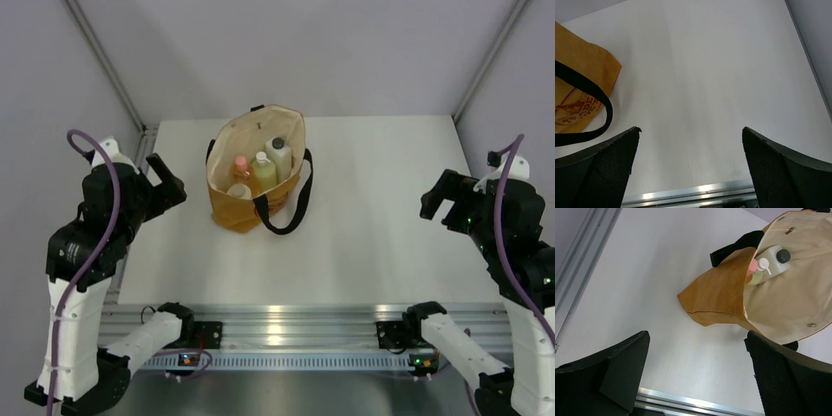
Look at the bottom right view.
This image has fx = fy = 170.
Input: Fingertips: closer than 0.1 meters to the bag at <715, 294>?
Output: No.
